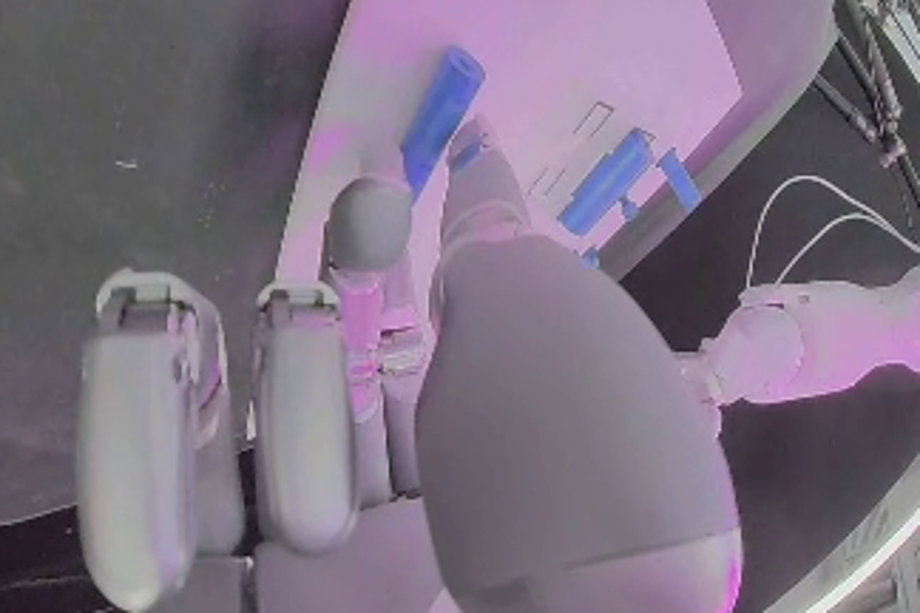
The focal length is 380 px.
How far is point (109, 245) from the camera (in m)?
0.096
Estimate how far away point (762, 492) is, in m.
0.772
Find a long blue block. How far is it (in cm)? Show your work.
Position in the image: (609, 177)
Opposite edges: (566, 228), (646, 140)
Apparent size = √((646 − 566)² + (228 − 140)²) = 119 px
Actual size ≈ 6.3 cm
Depth = focal length × actual size ÷ apparent size = 380 × 6.3 ÷ 119 = 20.1 cm
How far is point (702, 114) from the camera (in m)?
0.281
